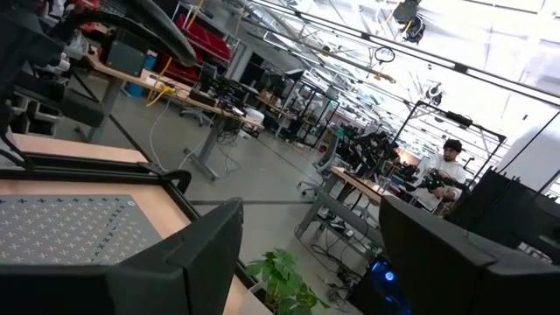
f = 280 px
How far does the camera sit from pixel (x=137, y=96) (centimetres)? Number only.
447.0
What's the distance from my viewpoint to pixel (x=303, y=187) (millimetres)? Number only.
4566
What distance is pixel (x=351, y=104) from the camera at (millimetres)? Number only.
5313
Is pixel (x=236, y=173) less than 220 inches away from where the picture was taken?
Yes.
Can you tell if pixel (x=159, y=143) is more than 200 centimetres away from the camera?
Yes.
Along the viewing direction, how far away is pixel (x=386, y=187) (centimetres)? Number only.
313.5
